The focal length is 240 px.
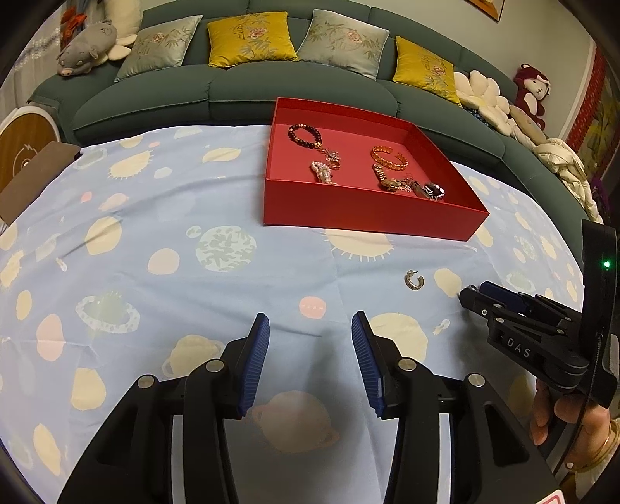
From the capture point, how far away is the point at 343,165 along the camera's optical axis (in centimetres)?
29.4

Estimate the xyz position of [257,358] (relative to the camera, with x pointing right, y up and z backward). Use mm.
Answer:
(-23, -42, -95)

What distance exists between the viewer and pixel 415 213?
0.677 feet

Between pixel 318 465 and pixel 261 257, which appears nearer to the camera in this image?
pixel 318 465

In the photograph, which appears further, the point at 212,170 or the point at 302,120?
the point at 302,120

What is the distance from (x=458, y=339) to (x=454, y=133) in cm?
100.5

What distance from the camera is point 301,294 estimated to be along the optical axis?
175 mm

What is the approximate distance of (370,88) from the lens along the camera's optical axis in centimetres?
74.5

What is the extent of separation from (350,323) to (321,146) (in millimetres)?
251

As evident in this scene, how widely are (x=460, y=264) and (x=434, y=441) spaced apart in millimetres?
225

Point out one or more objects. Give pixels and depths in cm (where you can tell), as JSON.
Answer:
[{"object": "red tray", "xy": [368, 211], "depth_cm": 20.2}, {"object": "gold hoop earring", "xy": [414, 279]}, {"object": "brown card", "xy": [35, 175]}, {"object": "green sofa", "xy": [295, 85], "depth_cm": 67.6}]

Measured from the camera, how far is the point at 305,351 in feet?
0.492

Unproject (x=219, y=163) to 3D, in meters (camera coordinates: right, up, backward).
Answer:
(-0.110, 0.117, -0.258)

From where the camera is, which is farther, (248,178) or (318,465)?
(248,178)

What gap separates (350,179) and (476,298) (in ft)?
0.634

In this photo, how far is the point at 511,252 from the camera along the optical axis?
0.261m

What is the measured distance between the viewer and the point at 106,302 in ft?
0.447

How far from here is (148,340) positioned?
0.130 m
